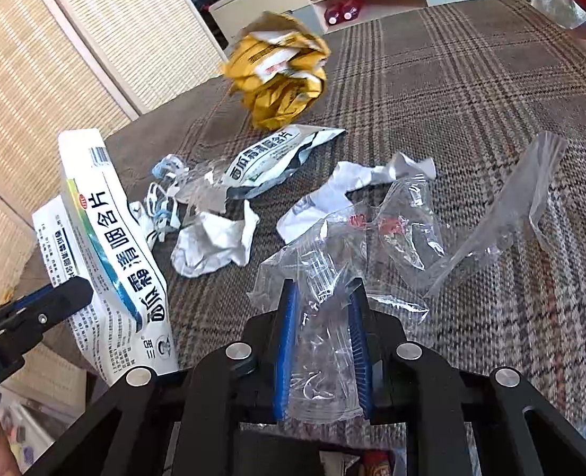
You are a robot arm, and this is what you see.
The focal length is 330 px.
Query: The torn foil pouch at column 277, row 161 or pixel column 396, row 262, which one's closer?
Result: Pixel column 396, row 262 is the nearer one.
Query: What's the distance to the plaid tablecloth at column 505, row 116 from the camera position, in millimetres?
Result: I'd estimate 196 millimeters.
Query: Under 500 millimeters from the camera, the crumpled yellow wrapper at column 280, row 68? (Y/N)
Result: Y
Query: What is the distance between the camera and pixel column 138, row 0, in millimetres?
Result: 742 millimeters, roughly.
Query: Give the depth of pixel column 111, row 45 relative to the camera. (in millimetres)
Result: 705 millimeters.
